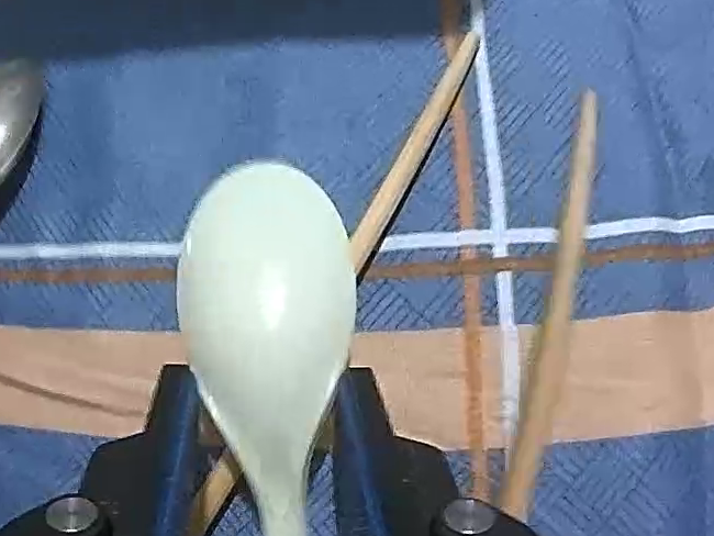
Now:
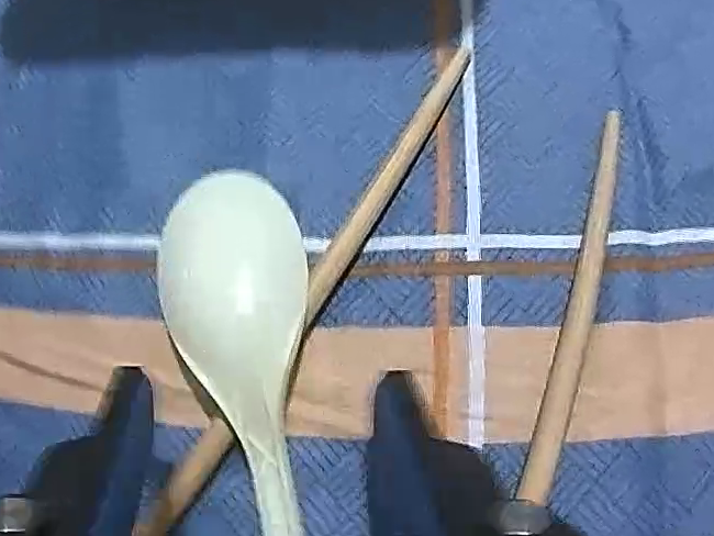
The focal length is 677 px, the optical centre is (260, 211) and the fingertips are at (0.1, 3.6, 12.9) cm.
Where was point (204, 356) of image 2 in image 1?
[227, 368]
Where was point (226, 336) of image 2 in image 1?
[252, 346]
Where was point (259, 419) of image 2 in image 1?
[288, 427]
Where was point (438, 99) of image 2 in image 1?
[449, 88]
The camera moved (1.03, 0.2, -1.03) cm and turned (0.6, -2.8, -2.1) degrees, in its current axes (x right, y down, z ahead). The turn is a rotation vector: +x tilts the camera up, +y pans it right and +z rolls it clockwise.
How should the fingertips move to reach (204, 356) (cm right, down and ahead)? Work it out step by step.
Match in image 1: (227, 368)
Lens distortion: small
With the camera's turn undone = (227, 368) rotated by (-0.6, 2.8, 2.1) degrees = (254, 375)
Parallax in x = 254 - 204 = 50 px
Pixels from centre = 254 - 260 = -6 px
Depth = (focal length * move right - pixels from centre * move ahead) / parallax = (677 * 1.03 - (-6) * (-1.03)) / 50 = (697.31 - 6.18) / 50 = 691.13 / 50 = 13.8 cm
Right of the camera = (x - centre x) * depth / focal length = (204 - 260) * 13.8 / 677 = -1.1 cm
Down from the camera = (y - centre y) * depth / focal length = (356 - 211) * 13.8 / 677 = 3.0 cm
Offset = (right, down, depth) - fingertips = (-1.1, 3.0, 13.8) - (0.1, 3.6, 12.9) = (-1.2, -0.6, 0.9) cm
Would closing now pinch that exact spot? maybe
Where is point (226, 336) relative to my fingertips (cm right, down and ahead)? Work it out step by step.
Match in image 1: (252, 346)
Lens distortion: small
With the camera's turn undone = (252, 346) rotated by (-0.6, 2.8, 2.1) degrees = (280, 354)
Parallax in x = 280 - 226 = 54 px
Pixels from centre = 280 - 260 = 20 px
Depth = (focal length * move right - pixels from centre * move ahead) / parallax = (677 * 1.03 - 20 * (-1.03)) / 54 = (697.31 - (-20.6)) / 54 = 717.91 / 54 = 13.3 cm
Right of the camera = (x - centre x) * depth / focal length = (226 - 260) * 13.3 / 677 = -0.7 cm
Down from the camera = (y - centre y) * depth / focal length = (336 - 211) * 13.3 / 677 = 2.5 cm
Offset = (right, down, depth) - fingertips = (-0.7, 2.5, 13.3) - (0.1, 3.6, 12.9) = (-0.8, -1.1, 0.4) cm
Would closing now pinch that exact spot? maybe
